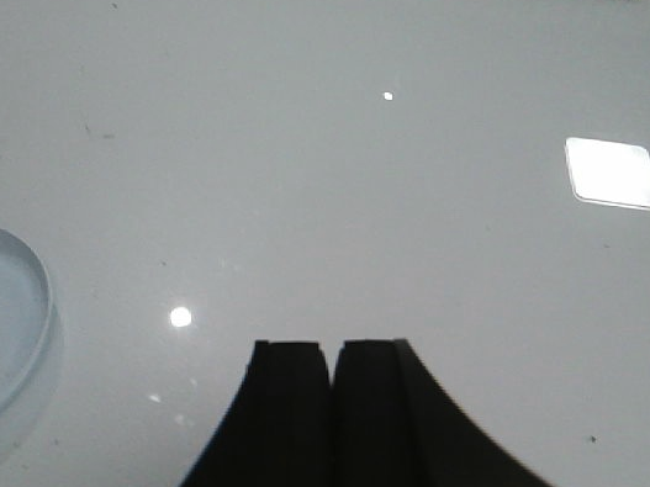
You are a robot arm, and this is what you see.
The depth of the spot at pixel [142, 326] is 44 cm.
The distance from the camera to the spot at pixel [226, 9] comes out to 71 cm.
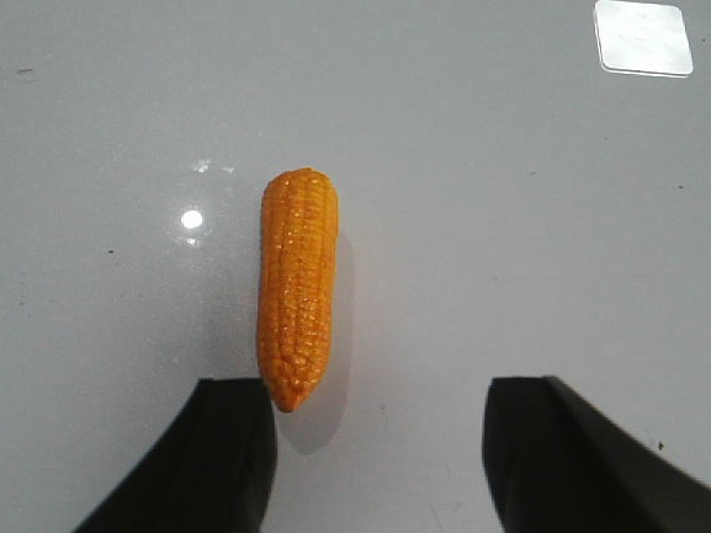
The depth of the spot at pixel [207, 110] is 42 cm.
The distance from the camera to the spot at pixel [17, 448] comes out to 31 cm.
